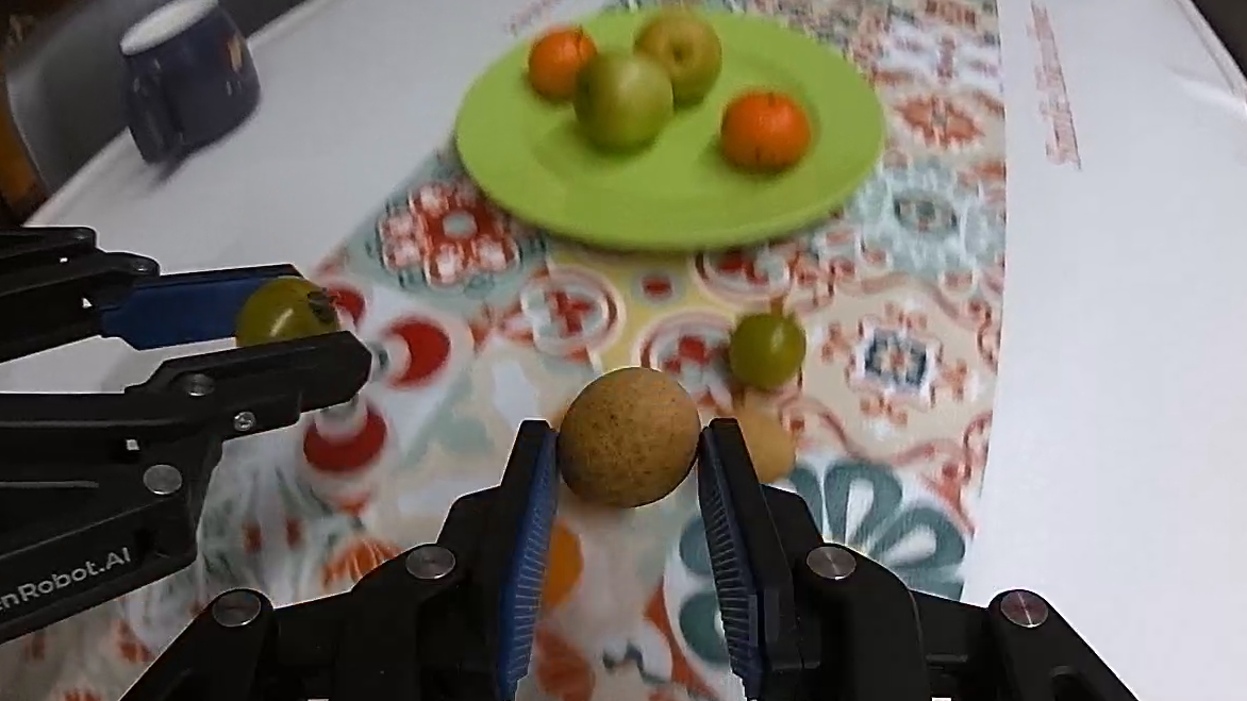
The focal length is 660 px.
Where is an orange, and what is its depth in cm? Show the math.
Location: (768, 132)
Opposite edges: (722, 128), (811, 135)
Apparent span = sqrt((811 - 722)^2 + (135 - 128)^2) = 89 px
Actual span ≈ 4.1 cm
Distance = focal length * actual span / apparent span = 660 * 4.1 / 89 = 30.4 cm
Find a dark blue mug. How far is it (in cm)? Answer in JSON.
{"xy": [189, 60], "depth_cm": 33.1}
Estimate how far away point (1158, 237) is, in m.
0.272
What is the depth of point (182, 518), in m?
0.076
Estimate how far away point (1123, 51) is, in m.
0.430
